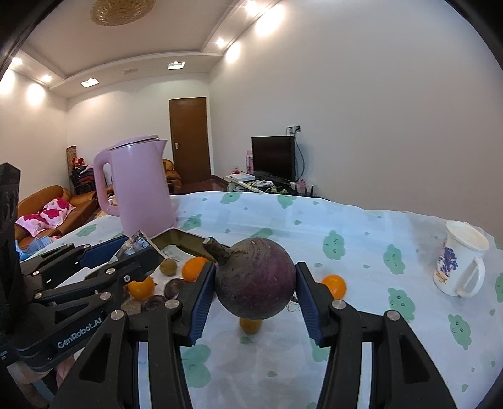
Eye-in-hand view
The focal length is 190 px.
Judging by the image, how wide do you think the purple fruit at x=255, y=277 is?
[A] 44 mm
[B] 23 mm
[A]
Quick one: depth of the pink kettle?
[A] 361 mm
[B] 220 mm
[A]
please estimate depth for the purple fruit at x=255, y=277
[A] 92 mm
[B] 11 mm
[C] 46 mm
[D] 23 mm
[A]
